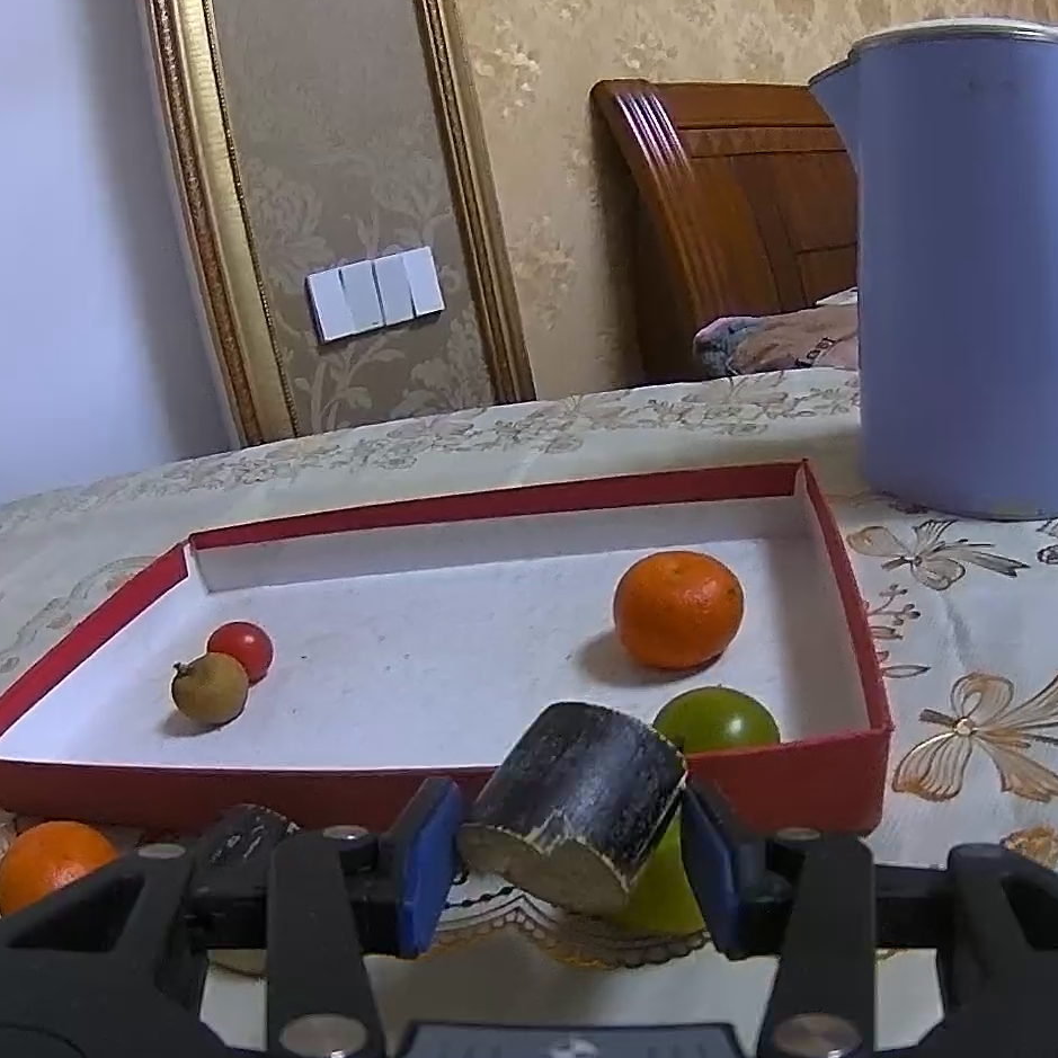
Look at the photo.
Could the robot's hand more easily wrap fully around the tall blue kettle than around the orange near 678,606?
No.
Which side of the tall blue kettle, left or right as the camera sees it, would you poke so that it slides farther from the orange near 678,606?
Left.
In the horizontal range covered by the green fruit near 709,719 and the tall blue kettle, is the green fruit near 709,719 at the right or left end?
Left.
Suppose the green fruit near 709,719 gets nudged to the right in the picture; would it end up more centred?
No.
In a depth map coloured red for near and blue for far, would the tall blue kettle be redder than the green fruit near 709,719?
No.
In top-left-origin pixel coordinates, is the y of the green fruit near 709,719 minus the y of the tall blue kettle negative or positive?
Positive.
